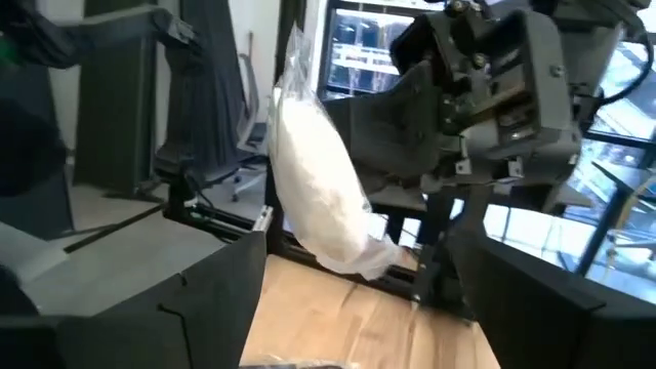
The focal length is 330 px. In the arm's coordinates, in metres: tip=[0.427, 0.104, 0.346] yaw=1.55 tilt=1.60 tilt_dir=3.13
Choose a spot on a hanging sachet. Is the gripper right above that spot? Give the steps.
Hanging sachet: pixel (319, 195)
Going straight down, the gripper lands: below the image
Error right in the image ≈ -0.017 m
Error up in the image ≈ 0.016 m
Image right, in the arm's axes = (cos(yaw), sin(yaw)) = (cos(1.55), sin(1.55)) = (0.021, 1.000)
Image up, in the arm's axes = (-sin(yaw), cos(yaw)) = (-1.000, 0.021)
Move = error right × image right + error up × image up = -0.017 × (0.021, 1.000) + 0.016 × (-1.000, 0.021) = (-0.016, -0.017) m
New position = tip + move = (0.427, 0.104) + (-0.016, -0.017) = (0.411, 0.087) m
Distance to move = √((-0.016)² + (-0.017)²) = 0.023 m
Lined up (within 0.02 m)? 0.023 ≥ 0.02, so no
